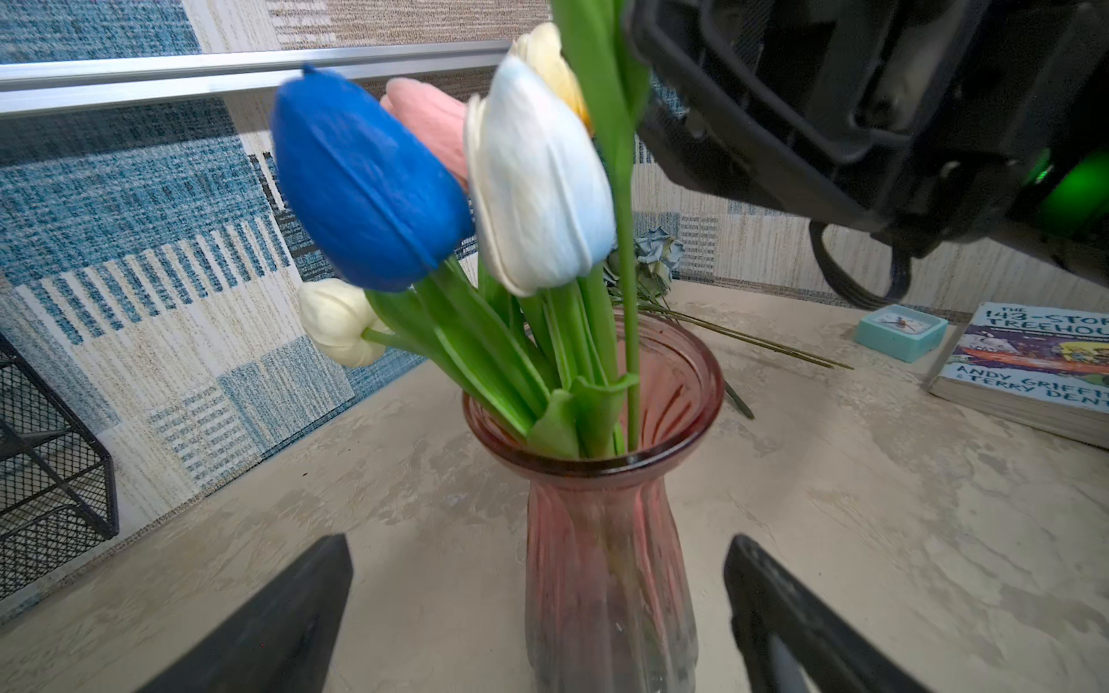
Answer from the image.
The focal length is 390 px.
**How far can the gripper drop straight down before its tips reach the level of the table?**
21.5 cm

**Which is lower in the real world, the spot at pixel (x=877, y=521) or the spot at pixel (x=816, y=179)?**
the spot at pixel (x=877, y=521)

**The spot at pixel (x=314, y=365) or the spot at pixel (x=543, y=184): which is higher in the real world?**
the spot at pixel (x=543, y=184)

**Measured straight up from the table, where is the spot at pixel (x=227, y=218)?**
25.4 cm

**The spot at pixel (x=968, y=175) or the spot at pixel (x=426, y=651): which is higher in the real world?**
the spot at pixel (x=968, y=175)

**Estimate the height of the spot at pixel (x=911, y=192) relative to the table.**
26.8 cm

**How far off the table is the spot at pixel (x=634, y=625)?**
10.1 cm

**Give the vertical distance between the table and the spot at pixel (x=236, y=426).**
3.8 cm

